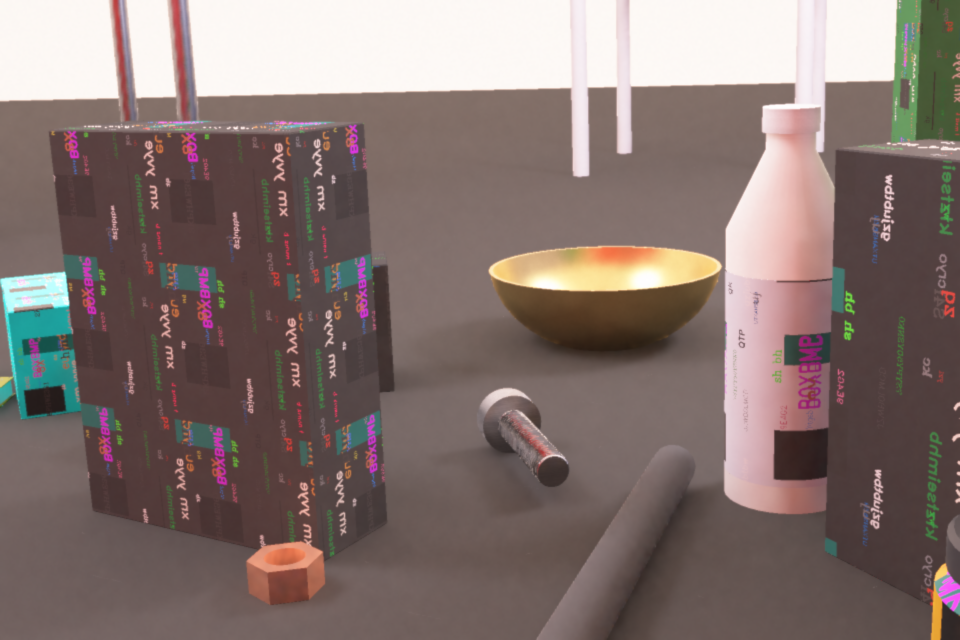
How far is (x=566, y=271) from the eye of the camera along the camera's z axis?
3.748 feet

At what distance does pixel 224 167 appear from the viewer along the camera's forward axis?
0.61 m

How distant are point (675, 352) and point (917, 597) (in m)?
0.46

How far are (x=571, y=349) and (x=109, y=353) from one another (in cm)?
45.0

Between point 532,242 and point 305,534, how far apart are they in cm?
95.1

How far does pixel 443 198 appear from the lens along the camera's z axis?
1.99 meters

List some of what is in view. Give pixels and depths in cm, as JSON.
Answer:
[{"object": "bowl", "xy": [605, 309], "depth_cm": 97.1}, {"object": "box", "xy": [225, 326], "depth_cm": 63.6}]

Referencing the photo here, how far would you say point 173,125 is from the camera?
668mm

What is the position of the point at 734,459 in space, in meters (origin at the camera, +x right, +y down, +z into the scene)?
(0.141, 0.077, 0.694)

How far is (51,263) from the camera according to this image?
1.54 metres

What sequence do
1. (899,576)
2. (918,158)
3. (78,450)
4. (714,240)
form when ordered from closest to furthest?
(918,158)
(899,576)
(78,450)
(714,240)

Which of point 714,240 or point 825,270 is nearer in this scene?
point 825,270

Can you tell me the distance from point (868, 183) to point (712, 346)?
47.2 centimetres

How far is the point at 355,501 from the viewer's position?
660 mm

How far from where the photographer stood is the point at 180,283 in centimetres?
64.6

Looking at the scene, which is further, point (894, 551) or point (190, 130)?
point (190, 130)

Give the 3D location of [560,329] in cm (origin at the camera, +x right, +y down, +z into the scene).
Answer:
(6.4, 0.8, 99.9)

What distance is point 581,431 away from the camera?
32.69 inches
